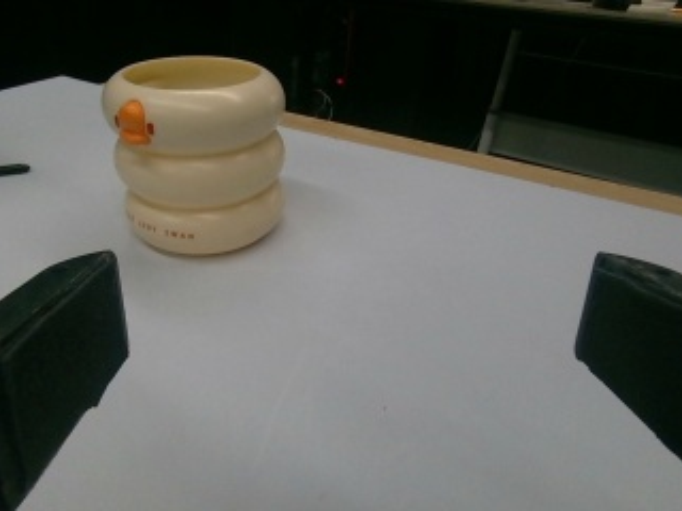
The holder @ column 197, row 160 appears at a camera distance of 24.2 centimeters.
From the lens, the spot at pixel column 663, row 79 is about 134.5 centimeters away.
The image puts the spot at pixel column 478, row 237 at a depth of 32.0 centimeters.
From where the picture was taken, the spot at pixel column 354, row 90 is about 180.3 centimeters away.
